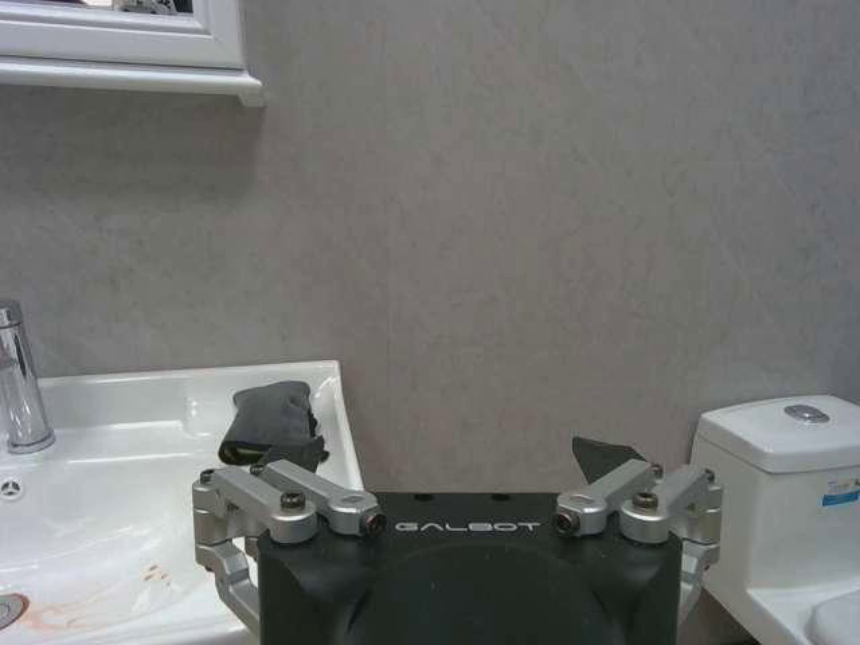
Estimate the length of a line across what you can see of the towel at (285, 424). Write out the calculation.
True size ~ 10.8 cm
Endpoints: (232, 420), (319, 427)
Apparent size = sqrt((319 - 232)**2 + (427 - 420)**2) = 87 px
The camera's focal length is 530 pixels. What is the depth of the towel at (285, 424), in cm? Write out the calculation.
Distance from the camera = focal length * true size / apparent size = 530 * 10.8 / 87 = 65.8 cm
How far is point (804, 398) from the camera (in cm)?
101.1
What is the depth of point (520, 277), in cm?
85.0
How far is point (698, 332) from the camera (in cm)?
94.6
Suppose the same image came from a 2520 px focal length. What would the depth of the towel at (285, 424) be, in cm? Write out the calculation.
Distance from the camera = focal length * true size / apparent size = 2520 * 10.8 / 87 = 312.8 cm
